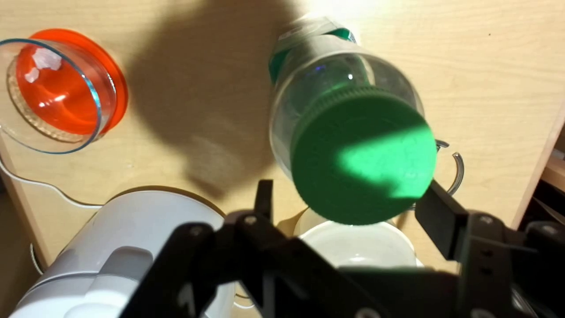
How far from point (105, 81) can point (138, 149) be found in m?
0.12

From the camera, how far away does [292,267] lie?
0.09 meters

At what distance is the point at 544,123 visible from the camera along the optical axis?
49.7cm

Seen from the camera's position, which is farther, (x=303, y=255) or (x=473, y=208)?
(x=473, y=208)

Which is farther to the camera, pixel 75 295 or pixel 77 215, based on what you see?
pixel 77 215

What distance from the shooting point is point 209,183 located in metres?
0.55

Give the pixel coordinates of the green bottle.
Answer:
(277, 64)

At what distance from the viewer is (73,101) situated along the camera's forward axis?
480 millimetres

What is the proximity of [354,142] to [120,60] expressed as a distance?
445 millimetres

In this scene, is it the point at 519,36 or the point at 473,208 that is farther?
the point at 473,208

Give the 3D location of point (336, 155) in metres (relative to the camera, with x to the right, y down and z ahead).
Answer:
(0.020, -0.002, 0.127)

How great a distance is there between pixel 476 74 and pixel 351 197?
0.43m

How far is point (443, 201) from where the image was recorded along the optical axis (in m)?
0.14

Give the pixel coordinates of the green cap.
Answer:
(364,164)

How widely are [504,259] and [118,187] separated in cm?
58.3

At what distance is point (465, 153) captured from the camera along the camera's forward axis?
522 mm

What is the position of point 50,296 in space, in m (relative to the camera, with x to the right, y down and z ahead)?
(-0.255, 0.149, 0.353)

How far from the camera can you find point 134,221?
0.46m

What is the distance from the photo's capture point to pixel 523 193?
1.825ft
